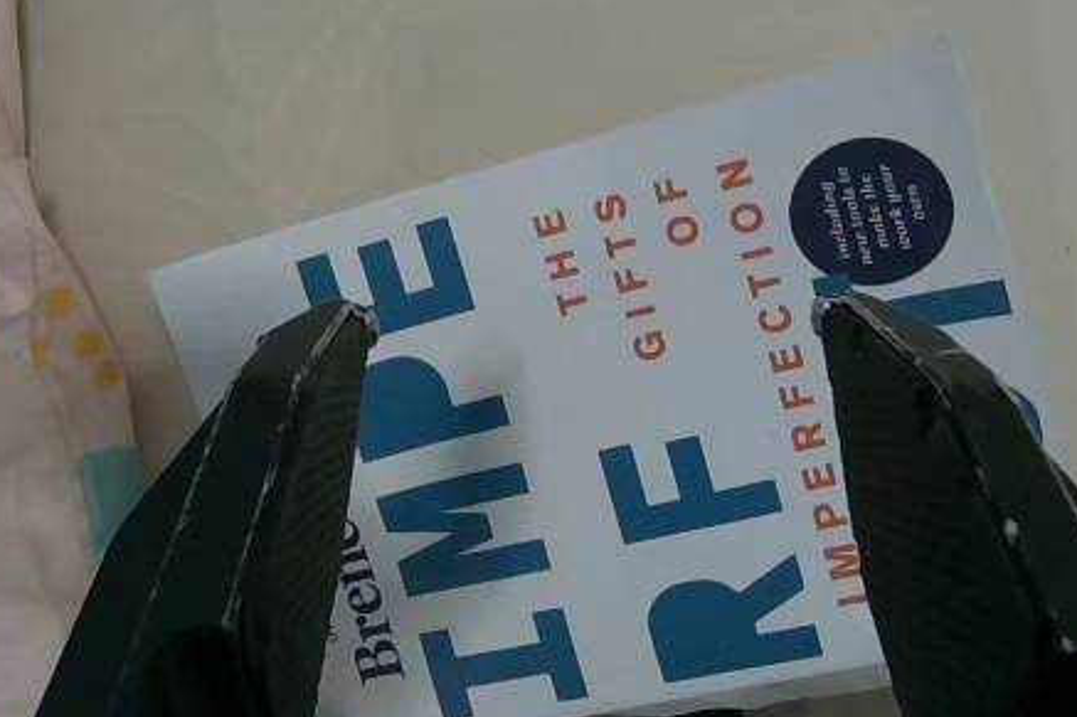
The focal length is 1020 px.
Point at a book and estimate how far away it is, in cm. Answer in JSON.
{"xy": [602, 516], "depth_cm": 25.4}
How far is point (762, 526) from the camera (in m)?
0.246
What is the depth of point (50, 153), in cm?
32.6
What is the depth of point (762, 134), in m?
0.234
